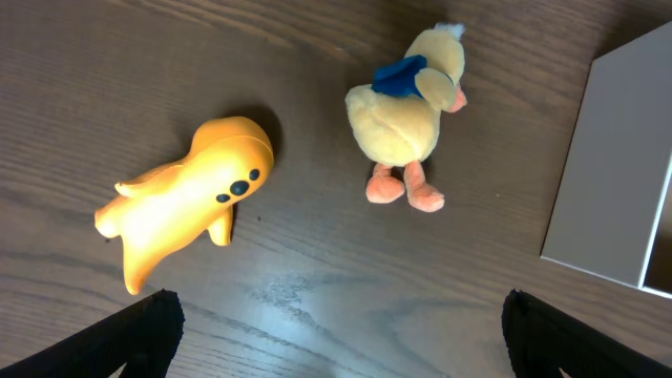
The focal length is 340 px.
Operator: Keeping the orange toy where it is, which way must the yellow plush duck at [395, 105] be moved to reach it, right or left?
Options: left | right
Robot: left
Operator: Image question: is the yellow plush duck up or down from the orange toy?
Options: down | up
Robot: up
